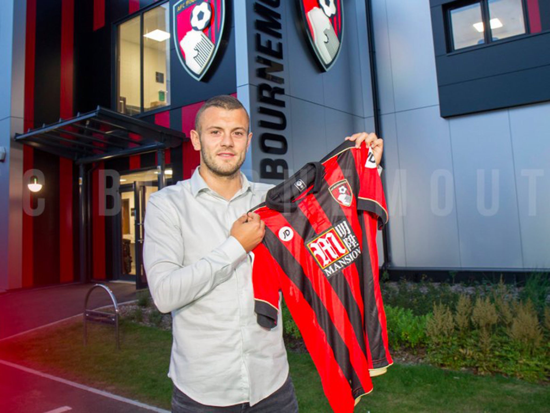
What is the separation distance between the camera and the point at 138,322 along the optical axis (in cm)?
701

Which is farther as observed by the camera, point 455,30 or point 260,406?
point 455,30

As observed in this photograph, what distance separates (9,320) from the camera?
7664 mm

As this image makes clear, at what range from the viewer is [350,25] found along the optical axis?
36.9ft

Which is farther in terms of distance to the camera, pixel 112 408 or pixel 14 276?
pixel 14 276

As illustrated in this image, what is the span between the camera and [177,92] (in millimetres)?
10000

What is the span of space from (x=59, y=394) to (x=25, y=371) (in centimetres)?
106

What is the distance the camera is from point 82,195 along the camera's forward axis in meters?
11.6

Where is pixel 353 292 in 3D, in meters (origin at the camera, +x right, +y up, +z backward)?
(0.42, -0.45, -2.24)

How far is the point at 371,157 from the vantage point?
2.42 m

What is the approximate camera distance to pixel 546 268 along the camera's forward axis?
8.51 m

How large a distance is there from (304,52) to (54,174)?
7.37m

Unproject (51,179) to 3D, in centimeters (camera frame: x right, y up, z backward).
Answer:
(-599, 72, -1131)

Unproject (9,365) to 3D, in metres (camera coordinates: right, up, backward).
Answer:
(-3.36, -2.01, -5.32)

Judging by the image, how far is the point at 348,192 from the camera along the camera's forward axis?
239cm

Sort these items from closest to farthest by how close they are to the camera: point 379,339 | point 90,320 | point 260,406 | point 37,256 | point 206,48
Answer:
point 260,406 → point 379,339 → point 90,320 → point 206,48 → point 37,256

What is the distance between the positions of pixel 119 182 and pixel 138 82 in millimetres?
2826

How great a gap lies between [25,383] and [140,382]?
4.35 feet

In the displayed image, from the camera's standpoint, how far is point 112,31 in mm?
12047

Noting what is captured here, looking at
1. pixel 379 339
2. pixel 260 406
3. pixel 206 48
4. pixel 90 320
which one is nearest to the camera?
pixel 260 406

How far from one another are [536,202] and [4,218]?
1212 centimetres

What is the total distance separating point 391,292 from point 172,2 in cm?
804

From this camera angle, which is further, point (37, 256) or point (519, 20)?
point (37, 256)
